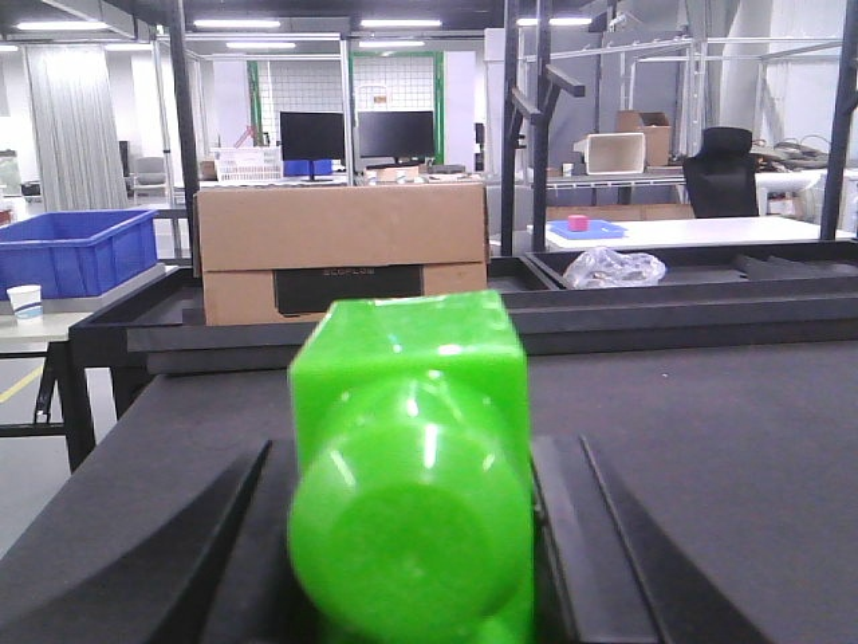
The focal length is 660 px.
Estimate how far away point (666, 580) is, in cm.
7.5
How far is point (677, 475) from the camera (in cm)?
72.1
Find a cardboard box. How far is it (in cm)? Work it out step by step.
Pixel: (343, 248)
Edge pixels: (202, 257), (487, 243)
Apparent span = sqrt((487 - 202)**2 + (257 - 243)**2) = 285 px
Actual span ~ 44.8 cm
Depth = focal length * actual span / apparent span = 660 * 44.8 / 285 = 103.7 cm
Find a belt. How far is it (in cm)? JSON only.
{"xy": [750, 443], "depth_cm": 78.5}
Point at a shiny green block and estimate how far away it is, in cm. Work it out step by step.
Pixel: (409, 403)
Edge pixels: (298, 467), (531, 467)
Apparent span = 531 - 298 = 233 px
Actual span ~ 3.0 cm
Depth = focal length * actual span / apparent span = 660 * 3.0 / 233 = 8.5 cm
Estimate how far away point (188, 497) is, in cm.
67.4
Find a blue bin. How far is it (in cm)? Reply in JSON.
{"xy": [82, 248], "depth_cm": 151.3}
